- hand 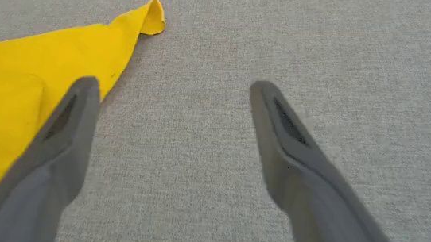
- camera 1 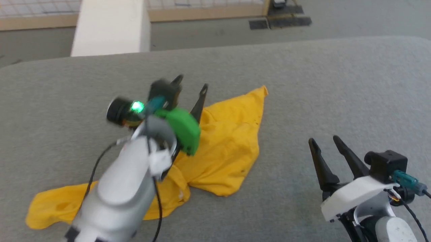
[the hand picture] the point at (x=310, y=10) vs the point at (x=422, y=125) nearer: The point at (x=422, y=125)
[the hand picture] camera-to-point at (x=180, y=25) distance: 0.291 meters
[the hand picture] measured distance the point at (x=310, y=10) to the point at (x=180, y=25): 0.095 meters
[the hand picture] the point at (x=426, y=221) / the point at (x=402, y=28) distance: 0.132 meters
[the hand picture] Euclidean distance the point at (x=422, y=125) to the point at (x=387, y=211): 0.055 meters
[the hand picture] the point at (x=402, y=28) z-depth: 0.267 meters
